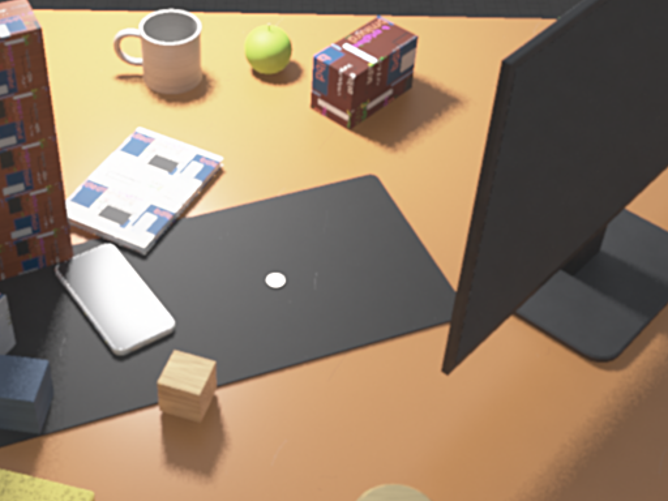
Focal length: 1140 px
How much is the distance from the phone @ (115,299) to the cube @ (187,386)? Tell me briefly.
16.7 cm or so.
What's the distance from my viewpoint to the cube @ (187,386)? Tell me briefly.
Roughly 105.2 cm from the viewpoint.
Is the camera closer to the surface at (46,405) than to the book @ (141,189)? Return a boolean.
true
Say how far the monitor @ (611,140) is from the book @ (141,189). Tell me briefly.
I'd say 52.4 cm.
